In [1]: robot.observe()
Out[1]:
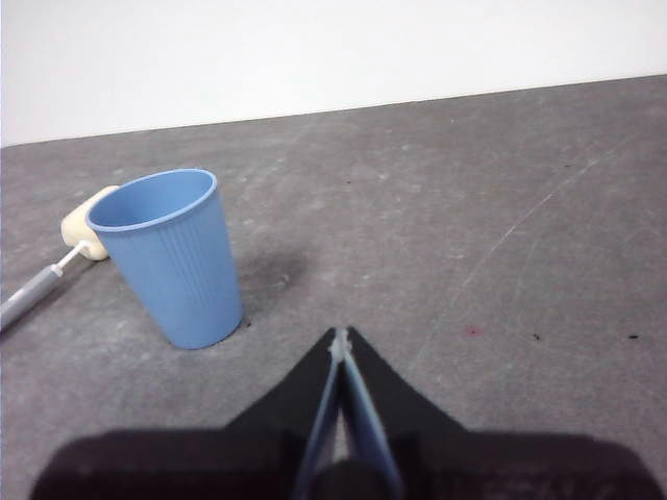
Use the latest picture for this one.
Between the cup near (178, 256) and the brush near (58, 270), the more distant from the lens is the brush.
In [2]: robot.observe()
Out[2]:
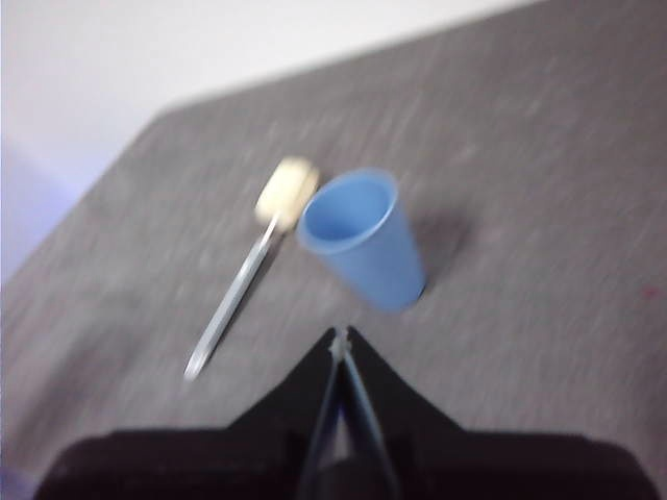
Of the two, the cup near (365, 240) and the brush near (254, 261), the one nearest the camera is the cup.
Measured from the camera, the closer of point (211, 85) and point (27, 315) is point (27, 315).
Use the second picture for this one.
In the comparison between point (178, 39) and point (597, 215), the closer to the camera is point (597, 215).
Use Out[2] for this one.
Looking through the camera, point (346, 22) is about 78.3 cm away.
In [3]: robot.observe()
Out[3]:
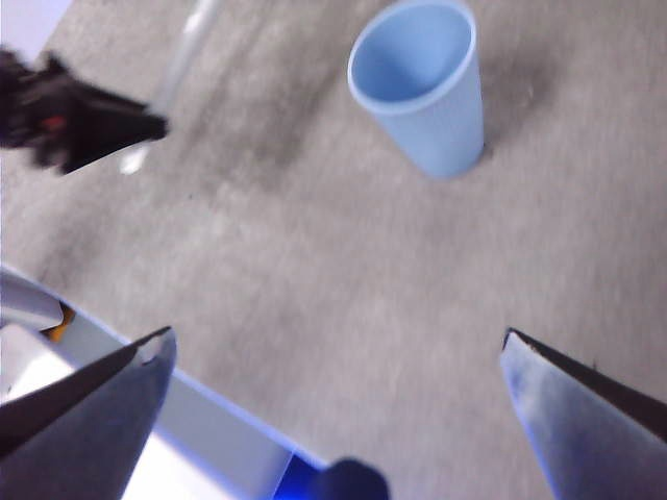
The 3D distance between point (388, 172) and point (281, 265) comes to 12.1 cm.
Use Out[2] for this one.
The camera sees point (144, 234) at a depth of 70.2 cm.
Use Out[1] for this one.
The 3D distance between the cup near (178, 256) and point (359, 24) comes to 54.6 cm.
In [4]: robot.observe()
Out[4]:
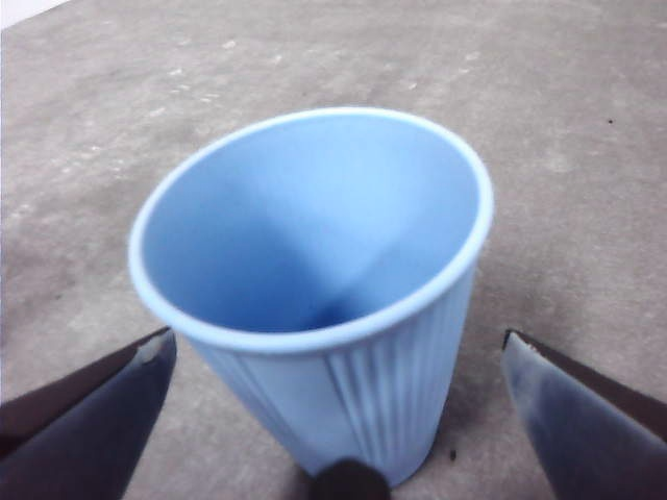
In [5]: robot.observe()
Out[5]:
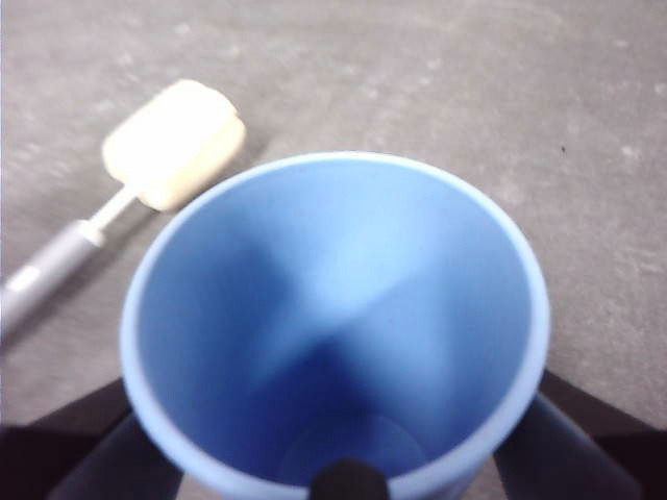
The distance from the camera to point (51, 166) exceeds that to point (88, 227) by 7.4 cm.
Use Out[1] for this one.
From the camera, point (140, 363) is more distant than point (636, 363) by 6.9 cm.
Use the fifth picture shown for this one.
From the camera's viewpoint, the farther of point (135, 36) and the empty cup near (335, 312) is point (135, 36).
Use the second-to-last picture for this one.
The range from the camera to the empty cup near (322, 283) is 16.7 cm.
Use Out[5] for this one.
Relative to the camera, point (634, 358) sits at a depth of 20.5 cm.
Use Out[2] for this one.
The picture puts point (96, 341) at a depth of 57.2 cm.
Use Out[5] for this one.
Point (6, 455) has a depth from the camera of 6.7 cm.
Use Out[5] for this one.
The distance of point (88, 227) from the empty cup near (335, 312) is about 17.6 cm.
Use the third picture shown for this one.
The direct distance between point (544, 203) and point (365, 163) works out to 15.0 cm.
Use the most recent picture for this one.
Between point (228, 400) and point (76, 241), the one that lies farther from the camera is point (76, 241).
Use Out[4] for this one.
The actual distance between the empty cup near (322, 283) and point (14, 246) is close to 23.1 cm.
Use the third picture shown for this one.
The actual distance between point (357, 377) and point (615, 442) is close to 26.3 cm.
